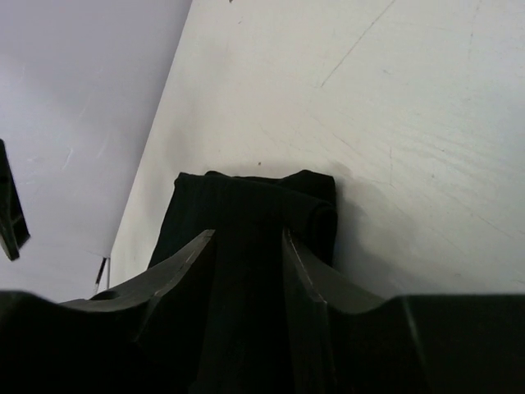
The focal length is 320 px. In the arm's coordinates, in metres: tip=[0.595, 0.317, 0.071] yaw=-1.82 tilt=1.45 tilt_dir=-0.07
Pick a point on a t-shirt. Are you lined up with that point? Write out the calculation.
T-shirt: at (246, 205)
Spot straight below the gripper: (313, 253)
Gap right in the image: about -0.034 m
Gap up in the image: about 0.036 m
Image right, in the arm's axes = (cos(yaw), sin(yaw)) = (cos(-1.82), sin(-1.82)) = (-0.247, -0.969)
Image up, in the arm's axes = (-sin(yaw), cos(yaw)) = (0.969, -0.247)
Move = gap right * image right + gap up * image up = -0.034 * (-0.247, -0.969) + 0.036 * (0.969, -0.247) = (0.043, 0.024) m
Goal = tip + move = (0.595, 0.317) + (0.043, 0.024) = (0.638, 0.341) m
Length of the move = sqrt(0.043^2 + 0.024^2) = 0.049 m
Lined up (within 0.02 m)? 0.049 >= 0.02, so no
